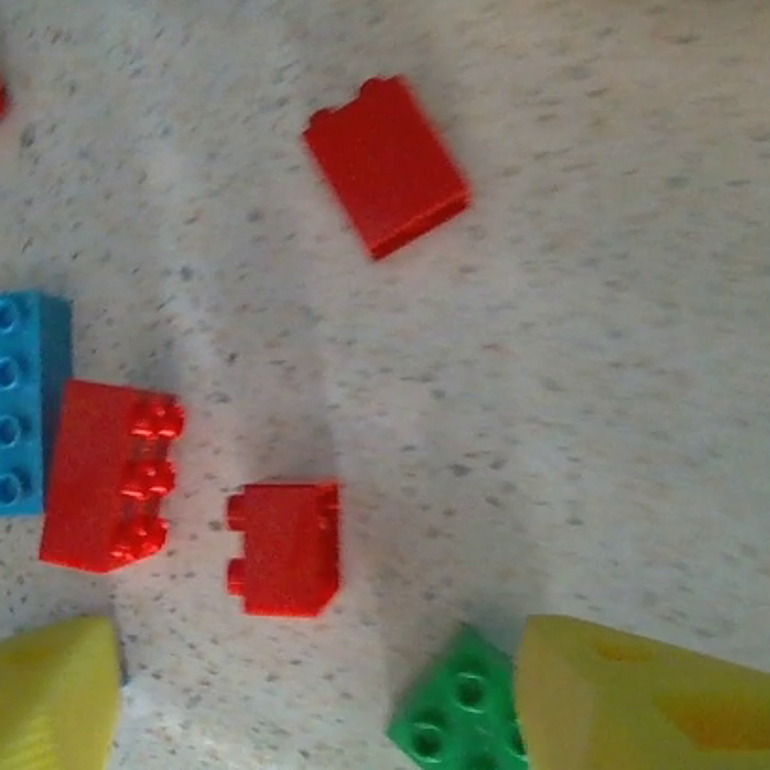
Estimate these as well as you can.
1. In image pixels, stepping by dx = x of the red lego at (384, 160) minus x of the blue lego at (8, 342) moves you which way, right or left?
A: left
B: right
B
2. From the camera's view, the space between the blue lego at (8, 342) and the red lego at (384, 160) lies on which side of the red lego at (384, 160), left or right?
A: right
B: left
B
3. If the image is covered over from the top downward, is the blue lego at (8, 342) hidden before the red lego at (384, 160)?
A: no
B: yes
A
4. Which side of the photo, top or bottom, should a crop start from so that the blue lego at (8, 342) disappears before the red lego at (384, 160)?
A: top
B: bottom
B
